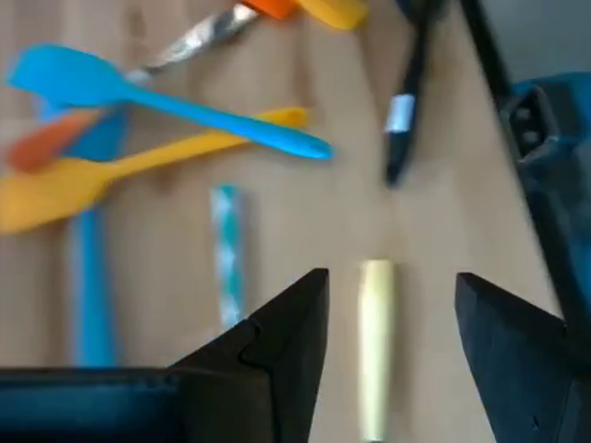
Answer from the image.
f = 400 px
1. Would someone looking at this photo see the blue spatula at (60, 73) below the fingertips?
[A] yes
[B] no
[B]
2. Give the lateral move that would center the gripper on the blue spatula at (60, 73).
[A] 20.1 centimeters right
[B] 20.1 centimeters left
[B]
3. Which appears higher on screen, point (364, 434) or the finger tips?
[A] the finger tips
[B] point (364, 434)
[A]
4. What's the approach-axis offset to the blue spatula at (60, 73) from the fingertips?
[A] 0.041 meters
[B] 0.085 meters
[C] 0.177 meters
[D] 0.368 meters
[C]
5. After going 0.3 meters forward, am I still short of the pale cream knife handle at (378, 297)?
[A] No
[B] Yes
[A]
